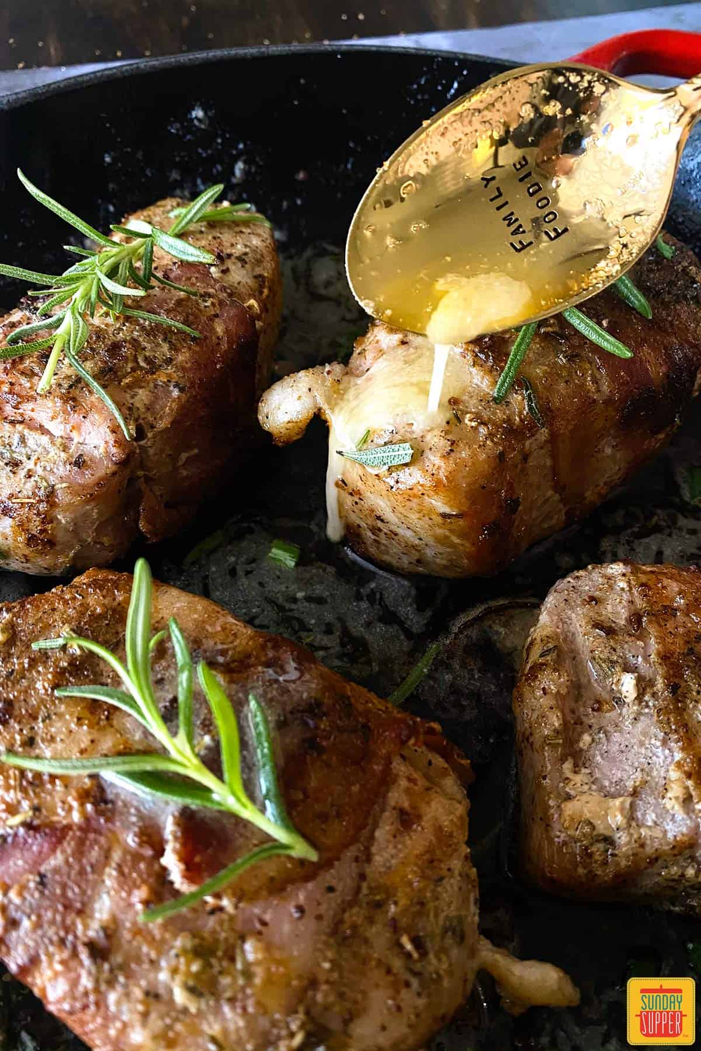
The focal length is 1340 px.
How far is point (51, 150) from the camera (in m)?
0.35
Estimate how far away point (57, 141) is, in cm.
34.9
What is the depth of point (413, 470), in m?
0.28
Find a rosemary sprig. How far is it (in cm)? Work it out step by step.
Location: (583, 328)
Edge pixels: (493, 395), (674, 252)
Apparent size = sqrt((674 - 493)**2 + (395 - 252)**2) = 231 px
Physical size ~ 4.9 cm
Distance from the camera = focal length * physical size / apparent size = 1340 * 4.9 / 231 = 28.4 cm
